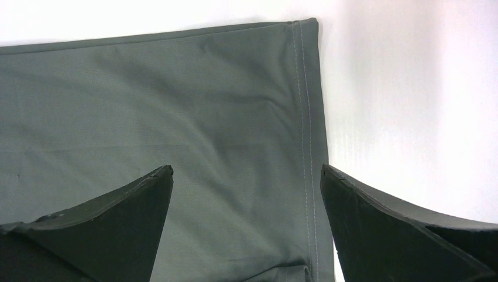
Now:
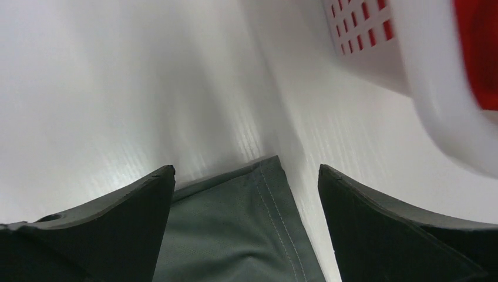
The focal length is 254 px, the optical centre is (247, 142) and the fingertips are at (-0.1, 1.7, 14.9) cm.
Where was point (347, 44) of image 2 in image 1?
out of view
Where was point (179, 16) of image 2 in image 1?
out of view
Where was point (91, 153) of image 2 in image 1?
out of view
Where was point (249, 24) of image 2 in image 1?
out of view
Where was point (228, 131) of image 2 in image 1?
out of view
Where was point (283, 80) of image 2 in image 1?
out of view
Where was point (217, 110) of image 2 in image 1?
out of view
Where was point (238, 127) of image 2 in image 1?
out of view
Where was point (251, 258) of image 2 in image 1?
[269, 102]
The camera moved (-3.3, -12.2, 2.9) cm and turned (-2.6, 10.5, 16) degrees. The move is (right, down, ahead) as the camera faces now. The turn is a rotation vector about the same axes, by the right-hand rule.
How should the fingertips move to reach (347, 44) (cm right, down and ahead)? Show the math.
In image 1: out of view, so can't triangulate
Depth ≈ 13.8 cm
Right of the camera = (x - centre x) * depth / focal length = (347 - 247) * 13.8 / 254 = 5.4 cm
Down from the camera = (y - centre y) * depth / focal length = (44 - 142) * 13.8 / 254 = -5.3 cm
Offset = (right, down, depth) - fingertips = (5.4, -5.3, 13.8) - (-0.1, 1.7, 14.9) = (5.5, -7.0, -1.1) cm
Is that point where the fingertips would close? no
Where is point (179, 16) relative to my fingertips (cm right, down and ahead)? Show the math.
In image 1: out of view, so can't triangulate
Depth ≈ 14.7 cm
Right of the camera = (x - centre x) * depth / focal length = (179 - 247) * 14.7 / 254 = -3.9 cm
Down from the camera = (y - centre y) * depth / focal length = (16 - 142) * 14.7 / 254 = -7.3 cm
Offset = (right, down, depth) - fingertips = (-3.9, -7.3, 14.7) - (-0.1, 1.7, 14.9) = (-3.8, -9.0, -0.2) cm
Is that point where the fingertips would close? no
